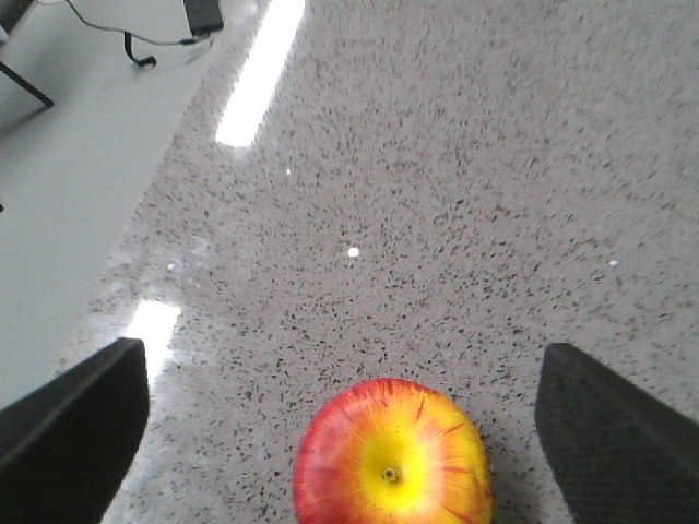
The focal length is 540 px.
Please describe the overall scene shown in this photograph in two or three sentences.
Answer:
A red and yellow apple rests on a grey speckled surface, between two dark gripper fingers at the lower edges of the view. Bright light reflects off the surface, and a pale grey floor with a black cable is visible at the upper left.
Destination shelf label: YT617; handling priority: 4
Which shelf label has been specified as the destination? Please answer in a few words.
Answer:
Shelf label YT617
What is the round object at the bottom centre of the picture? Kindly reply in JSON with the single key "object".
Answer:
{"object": "apple"}
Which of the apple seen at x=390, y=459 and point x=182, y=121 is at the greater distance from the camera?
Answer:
Point x=182, y=121
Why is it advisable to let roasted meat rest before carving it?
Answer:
Resting allows the juices to redistribute, so that less liquid is lost when the meat is carved.
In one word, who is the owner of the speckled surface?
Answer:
Unknown
